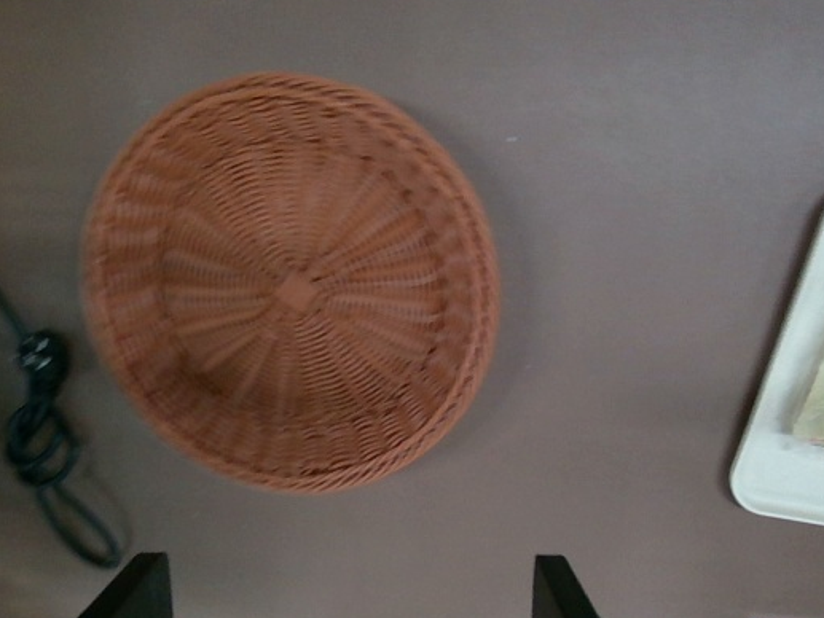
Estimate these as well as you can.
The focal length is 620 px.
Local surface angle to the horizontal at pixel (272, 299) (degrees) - 2 deg
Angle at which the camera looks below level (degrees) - 77 deg
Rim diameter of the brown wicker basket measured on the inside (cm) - 27.0 cm
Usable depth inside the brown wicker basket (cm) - 4.7 cm
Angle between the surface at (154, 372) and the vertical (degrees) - 32 deg
